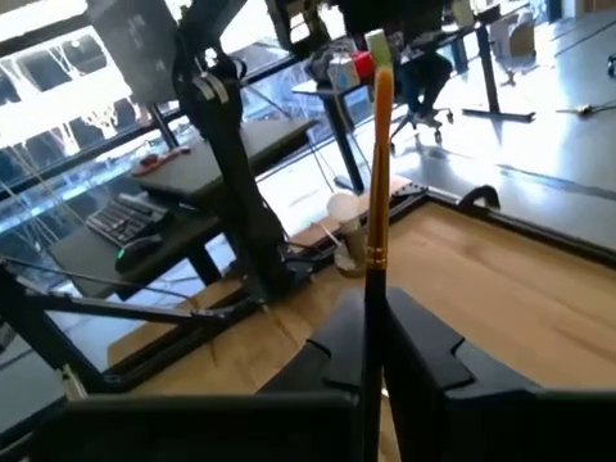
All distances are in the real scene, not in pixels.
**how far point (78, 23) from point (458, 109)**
3.041 m

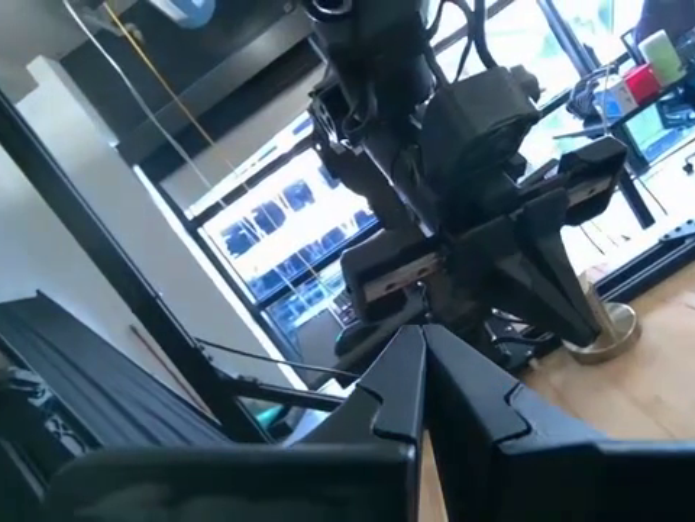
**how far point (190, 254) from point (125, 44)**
1.573 m

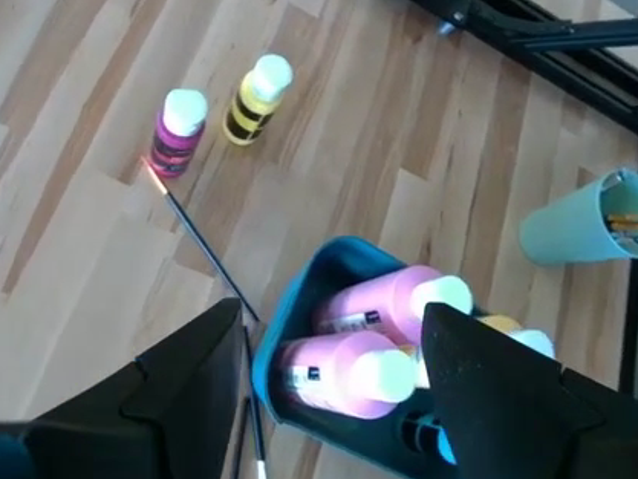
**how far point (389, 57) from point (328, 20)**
0.075 m

